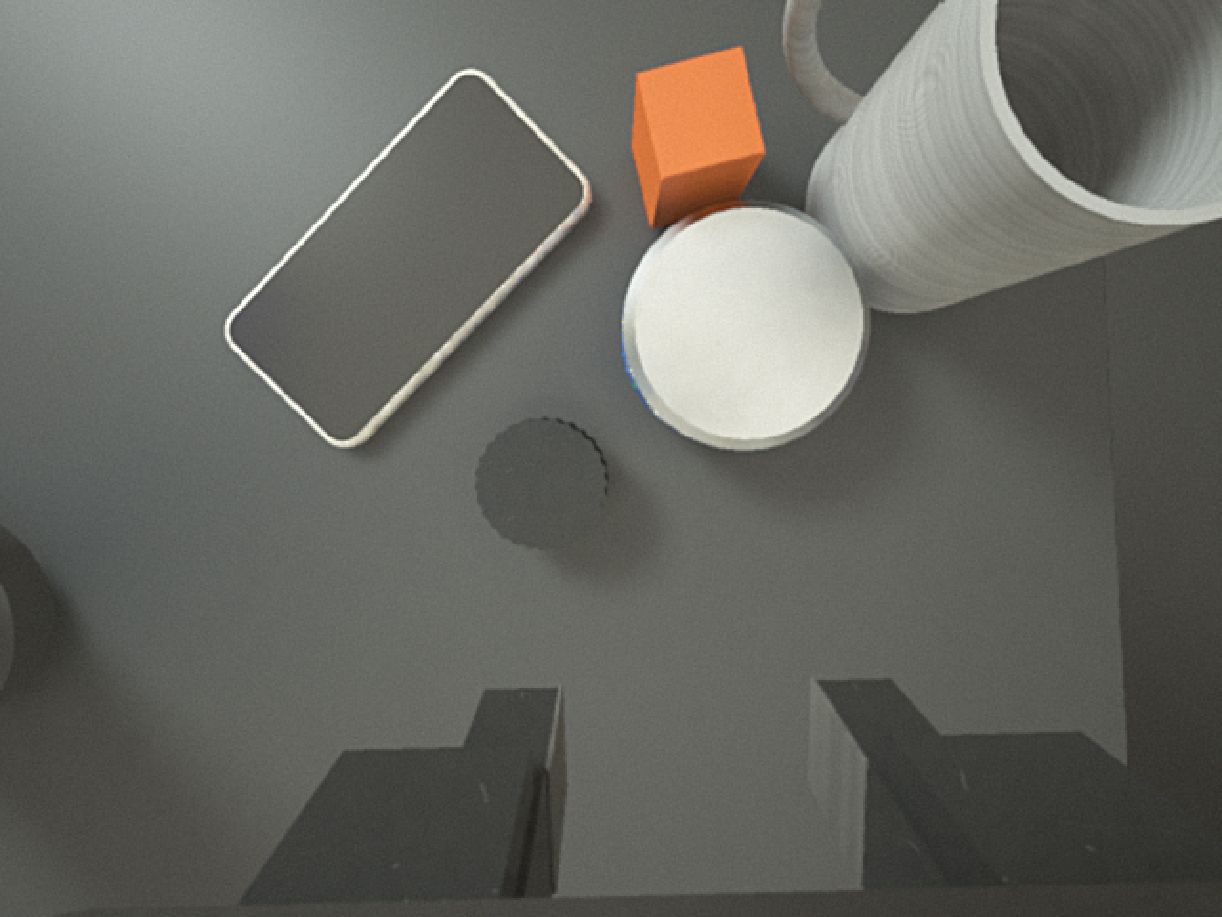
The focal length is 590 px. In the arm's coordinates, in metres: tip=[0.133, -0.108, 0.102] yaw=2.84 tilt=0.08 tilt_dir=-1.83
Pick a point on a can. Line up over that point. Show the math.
Can: pixel (745, 325)
Where the gripper would land: (641, 531)
Gap right in the picture ≈ 0.035 m
Gap up in the picture ≈ 0.077 m
Picture right, in the arm's axes = (cos(yaw), sin(yaw)) = (cos(2.84), sin(2.84)) = (-0.955, 0.297)
Picture up, in the arm's axes = (-sin(yaw), cos(yaw)) = (-0.297, -0.955)
Move = gap right * picture right + gap up * picture up = 0.035 * (-0.955, 0.297) + 0.077 * (-0.297, -0.955) = (-0.056, -0.063) m
Goal = tip + move = (0.133, -0.108) + (-0.056, -0.063) = (0.077, -0.171) m
Distance to move = sqrt((-0.056)^2 + (-0.063)^2) = 0.084 m
Lined up already (within 0.02 m)? 0.084 >= 0.02, so no
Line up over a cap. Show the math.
Cap: pixel (541, 484)
Where the gripper would land: (641, 531)
Gap right in the picture ≈ -0.037 m
Gap up in the picture ≈ 0.023 m
Picture right, in the arm's axes = (cos(yaw), sin(yaw)) = (cos(2.84), sin(2.84)) = (-0.955, 0.297)
Picture up, in the arm's axes = (-sin(yaw), cos(yaw)) = (-0.297, -0.955)
Move = gap right * picture right + gap up * picture up = -0.037 * (-0.955, 0.297) + 0.023 * (-0.297, -0.955) = (0.029, -0.033) m
Goal = tip + move = (0.133, -0.108) + (0.029, -0.033) = (0.162, -0.141) m
Distance to move = sqrt(0.029^2 + (-0.033)^2) = 0.044 m
Lined up already (within 0.02 m)? 0.044 >= 0.02, so no
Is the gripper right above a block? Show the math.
Block: pixel (695, 134)
Where the gripper would land: (641, 531)
Gap right in the picture ≈ 0.018 m
Gap up in the picture ≈ 0.132 m
Picture right, in the arm's axes = (cos(yaw), sin(yaw)) = (cos(2.84), sin(2.84)) = (-0.955, 0.297)
Picture up, in the arm's axes = (-sin(yaw), cos(yaw)) = (-0.297, -0.955)
Move = gap right * picture right + gap up * picture up = 0.018 * (-0.955, 0.297) + 0.132 * (-0.297, -0.955) = (-0.056, -0.121) m
Goal = tip + move = (0.133, -0.108) + (-0.056, -0.121) = (0.077, -0.229) m
Distance to move = sqrt((-0.056)^2 + (-0.121)^2) = 0.133 m
Lined up (within 0.02 m)? 0.133 >= 0.02, so no
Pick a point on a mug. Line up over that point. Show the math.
Mug: pixel (967, 165)
Where the gripper would land: (641, 531)
Gap right in the picture ≈ 0.073 m
Gap up in the picture ≈ 0.103 m
Picture right, in the arm's axes = (cos(yaw), sin(yaw)) = (cos(2.84), sin(2.84)) = (-0.955, 0.297)
Picture up, in the arm's axes = (-sin(yaw), cos(yaw)) = (-0.297, -0.955)
Move = gap right * picture right + gap up * picture up = 0.073 * (-0.955, 0.297) + 0.103 * (-0.297, -0.955) = (-0.100, -0.077) m
Goal = tip + move = (0.133, -0.108) + (-0.100, -0.077) = (0.033, -0.185) m
Distance to move = sqrt((-0.100)^2 + (-0.077)^2) = 0.126 m
Lined up already (within 0.02 m)? 0.126 >= 0.02, so no
